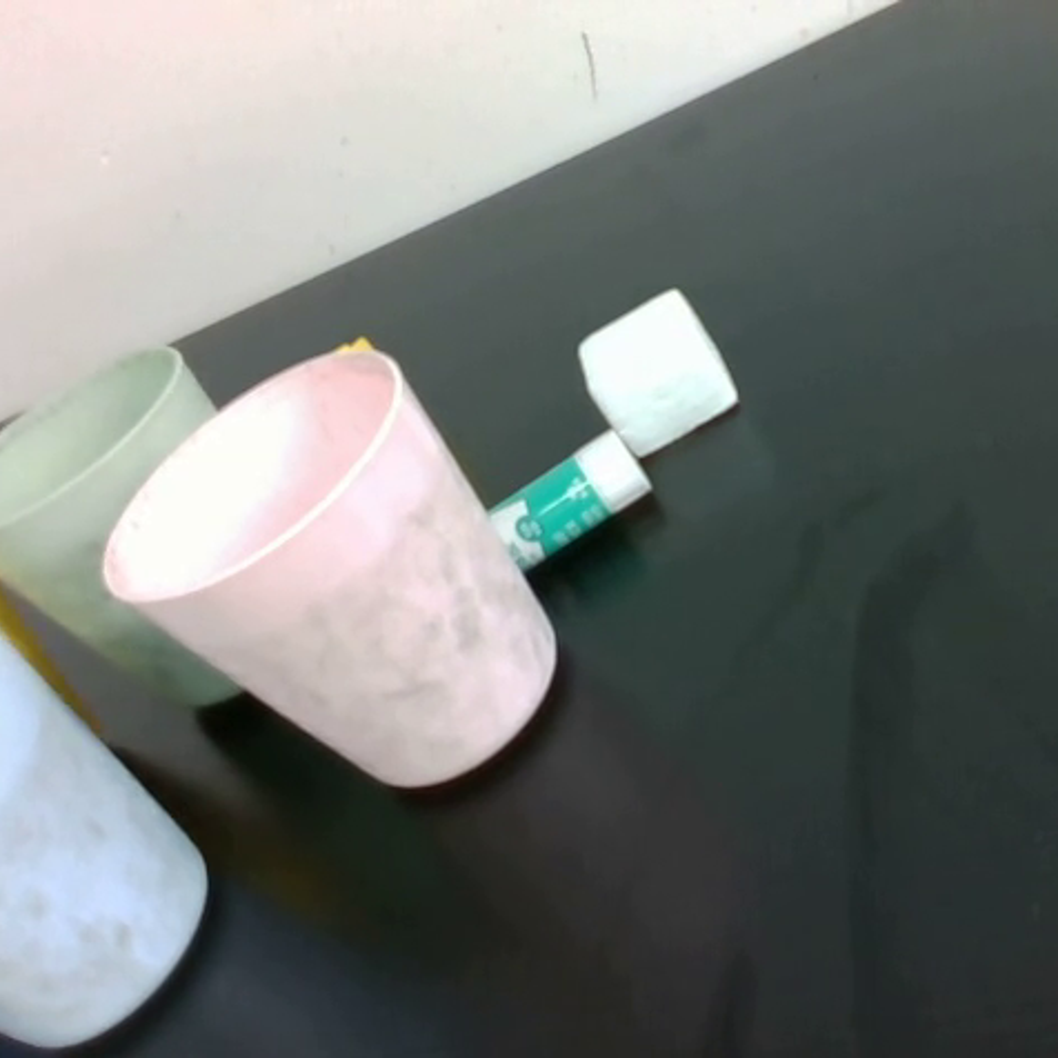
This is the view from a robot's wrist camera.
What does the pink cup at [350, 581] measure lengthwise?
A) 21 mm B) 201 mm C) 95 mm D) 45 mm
C)
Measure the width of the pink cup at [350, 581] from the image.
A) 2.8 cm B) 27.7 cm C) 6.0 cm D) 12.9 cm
C)
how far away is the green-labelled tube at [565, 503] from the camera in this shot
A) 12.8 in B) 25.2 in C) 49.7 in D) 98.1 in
A)
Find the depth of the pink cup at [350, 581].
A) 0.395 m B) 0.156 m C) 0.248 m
C)
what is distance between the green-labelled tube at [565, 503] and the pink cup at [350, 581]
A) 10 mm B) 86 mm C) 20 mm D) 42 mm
B)
